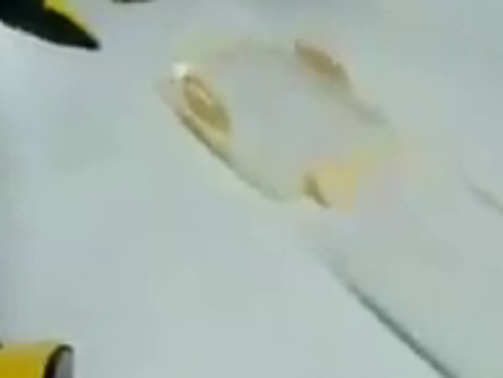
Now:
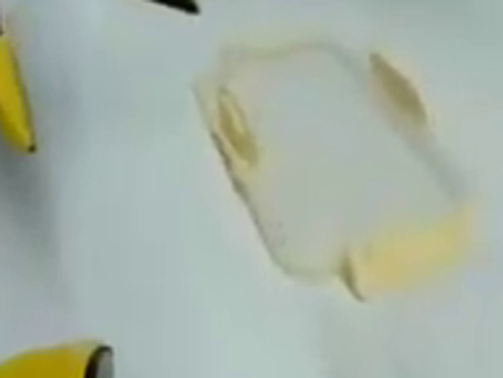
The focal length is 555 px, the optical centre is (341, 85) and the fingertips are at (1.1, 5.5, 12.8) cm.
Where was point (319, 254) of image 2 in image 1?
[289, 182]
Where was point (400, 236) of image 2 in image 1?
[350, 164]
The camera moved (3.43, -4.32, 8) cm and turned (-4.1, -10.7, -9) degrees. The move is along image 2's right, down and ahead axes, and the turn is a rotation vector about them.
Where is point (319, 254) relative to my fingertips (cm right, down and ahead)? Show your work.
Same point in image 1: (289, 182)
Lens distortion: small
Without the rotation = (289, 182) rotated by (4.1, 10.7, 9) degrees = (381, 140)
Shift in y = 140 - 254 = -114 px
Pixels from centre = 140 - 85 = 55 px
Depth = (focal length * move down - pixels from centre * move ahead) / shift = (555 * (-4.32) - 55 * 8) / (-114) = (-2397.6 - 440) / (-114) = -2837.6 / (-114) = 24.9 cm
Right of the camera ≈ -1.0 cm
Down from the camera ≈ 7.8 cm
From the fingertips = (right, down, depth) - fingertips = (-1.0, 7.8, 24.9) - (1.1, 5.5, 12.8) = (-2.1, 2.3, 12.1) cm
Between the fingers? no
